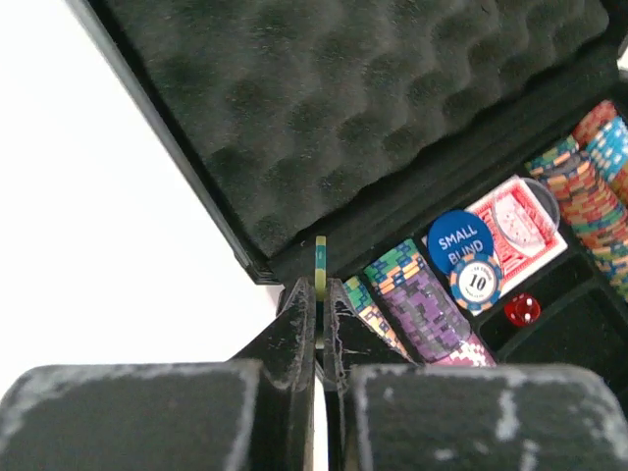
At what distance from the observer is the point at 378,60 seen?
224 mm

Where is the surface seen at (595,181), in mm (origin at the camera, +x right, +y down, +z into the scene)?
(202, -39, 296)

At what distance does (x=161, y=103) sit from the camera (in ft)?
0.599

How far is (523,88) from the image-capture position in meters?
0.290

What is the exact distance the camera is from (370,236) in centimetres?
26.3

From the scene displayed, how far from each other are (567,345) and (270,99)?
274 millimetres

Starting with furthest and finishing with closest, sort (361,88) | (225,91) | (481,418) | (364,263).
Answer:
(364,263) → (361,88) → (225,91) → (481,418)

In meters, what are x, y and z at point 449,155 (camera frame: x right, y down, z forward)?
(0.090, -0.053, 0.278)

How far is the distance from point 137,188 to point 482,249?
0.828 feet

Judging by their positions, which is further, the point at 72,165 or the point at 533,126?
the point at 72,165

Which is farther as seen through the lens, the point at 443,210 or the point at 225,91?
the point at 443,210

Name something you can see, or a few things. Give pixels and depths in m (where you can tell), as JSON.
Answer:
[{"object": "blue small-blind button", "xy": [457, 238], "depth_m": 0.292}, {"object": "red die", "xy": [522, 309], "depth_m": 0.294}, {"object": "red card box", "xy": [526, 228], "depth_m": 0.300}, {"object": "green-yellow chip", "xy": [321, 260]}]

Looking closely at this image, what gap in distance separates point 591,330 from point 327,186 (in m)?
0.230

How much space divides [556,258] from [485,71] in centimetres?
14.6

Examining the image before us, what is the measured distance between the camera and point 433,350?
26.8 cm

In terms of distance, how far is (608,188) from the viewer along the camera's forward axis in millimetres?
299

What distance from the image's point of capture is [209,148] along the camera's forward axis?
0.203 m

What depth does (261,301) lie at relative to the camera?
1.001 ft
